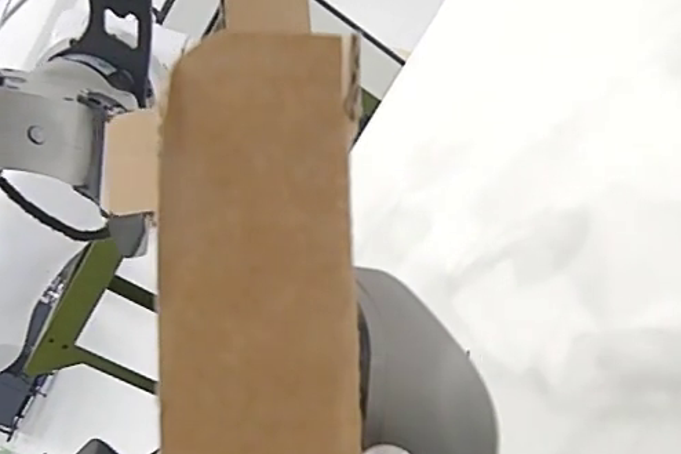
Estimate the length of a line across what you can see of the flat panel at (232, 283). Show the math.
True size ≈ 2.3 cm
Endpoints: (157, 285), (354, 280)
Size in the image = √((354 − 157)² + (285 − 280)²) = 197 px
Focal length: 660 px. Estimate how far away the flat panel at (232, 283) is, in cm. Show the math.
Distance from the camera = focal length × true size ÷ size in the image = 660 × 2.3 ÷ 197 = 7.7 cm
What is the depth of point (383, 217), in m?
0.571
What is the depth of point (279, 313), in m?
0.075
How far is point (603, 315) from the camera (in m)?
0.313
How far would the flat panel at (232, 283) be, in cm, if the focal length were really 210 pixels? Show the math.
Distance from the camera = focal length × true size ÷ size in the image = 210 × 2.3 ÷ 197 = 2.5 cm
